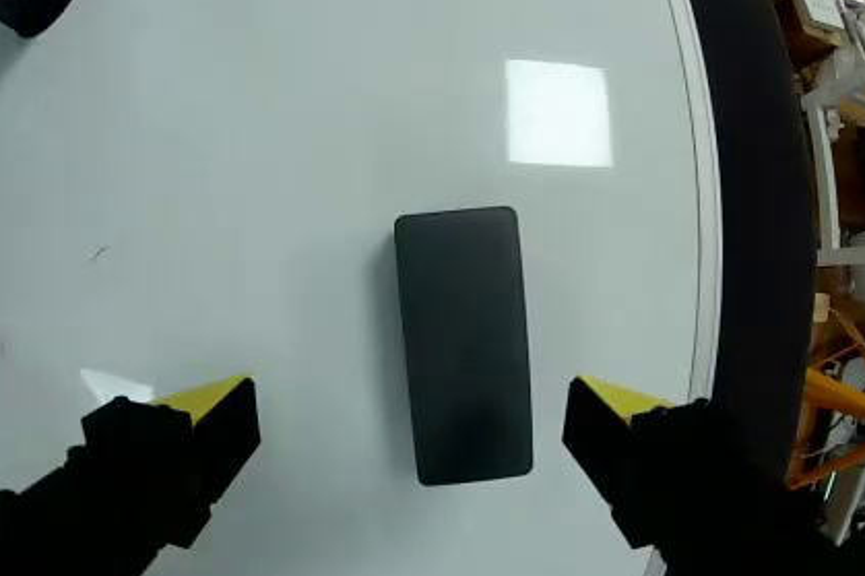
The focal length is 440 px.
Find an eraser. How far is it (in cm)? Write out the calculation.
Position in the image: (461, 343)
Endpoints: (403, 352), (526, 340)
Size in pixels = √((526 − 403)² + (352 − 340)²) = 124 px
Actual size ≈ 4.5 cm
Distance = focal length × actual size ÷ size in pixels = 440 × 4.5 ÷ 124 = 16.0 cm
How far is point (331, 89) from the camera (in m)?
0.204
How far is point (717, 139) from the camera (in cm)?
19.7
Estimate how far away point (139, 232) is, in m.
0.201
